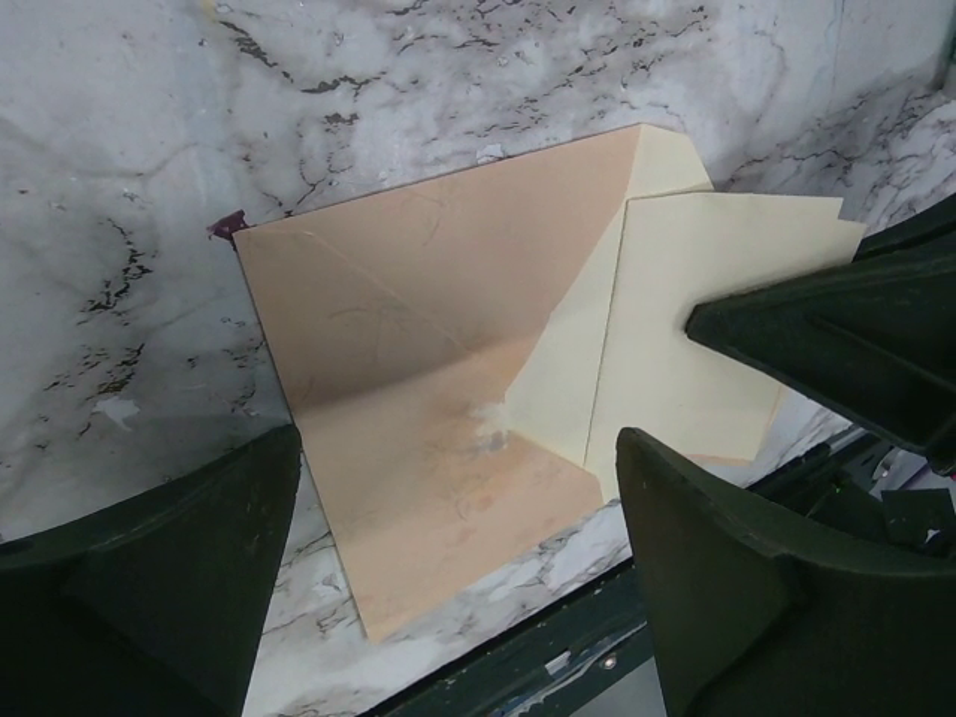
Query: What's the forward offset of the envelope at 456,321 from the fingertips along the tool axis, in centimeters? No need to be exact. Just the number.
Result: 3
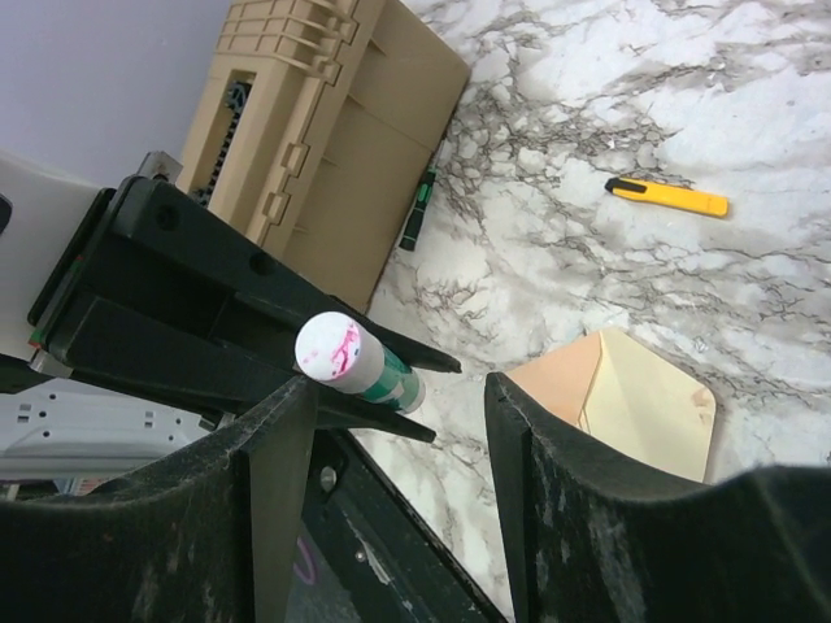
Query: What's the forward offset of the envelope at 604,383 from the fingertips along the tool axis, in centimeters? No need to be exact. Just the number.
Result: 14
